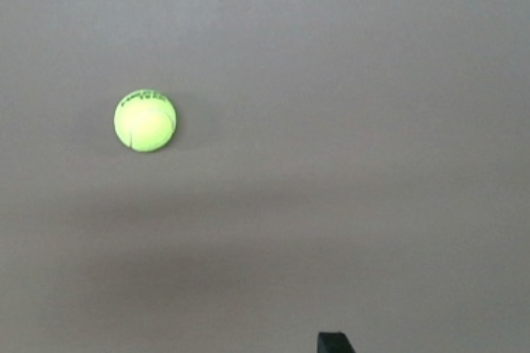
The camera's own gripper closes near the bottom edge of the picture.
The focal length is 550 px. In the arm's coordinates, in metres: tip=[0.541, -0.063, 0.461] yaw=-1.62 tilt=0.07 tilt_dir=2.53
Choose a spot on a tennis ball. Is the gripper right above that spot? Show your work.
Tennis ball: at (146, 114)
Spot straight below the gripper: (199, 129)
Error right in the picture ~ -0.053 m
Error up in the picture ~ 0.023 m
Picture right, in the arm's axes = (cos(yaw), sin(yaw)) = (cos(-1.62), sin(-1.62)) = (-0.049, -0.999)
Picture up, in the arm's axes = (-sin(yaw), cos(yaw)) = (0.999, -0.049)
Move = error right * picture right + error up * picture up = -0.053 * (-0.049, -0.999) + 0.023 * (0.999, -0.049) = (0.026, 0.052) m
Target = tip + move = (0.541, -0.063) + (0.026, 0.052) = (0.567, -0.011) m
Distance to move = sqrt(0.026**2 + 0.052**2) = 0.058 m
Lined up (within 0.02 m)? 0.058 >= 0.02, so no
